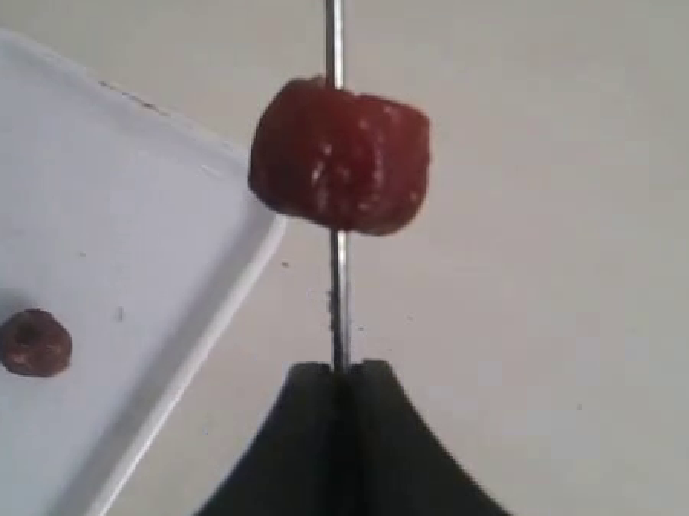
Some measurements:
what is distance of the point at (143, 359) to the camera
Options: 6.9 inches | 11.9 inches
11.9 inches

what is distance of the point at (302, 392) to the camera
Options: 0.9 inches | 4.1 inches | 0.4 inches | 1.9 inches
4.1 inches

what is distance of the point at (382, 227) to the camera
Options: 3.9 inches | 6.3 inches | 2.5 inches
3.9 inches

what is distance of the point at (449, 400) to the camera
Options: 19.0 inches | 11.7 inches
11.7 inches

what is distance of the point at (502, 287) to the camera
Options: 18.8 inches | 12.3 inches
12.3 inches

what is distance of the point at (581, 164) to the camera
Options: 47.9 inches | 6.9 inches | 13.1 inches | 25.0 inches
13.1 inches

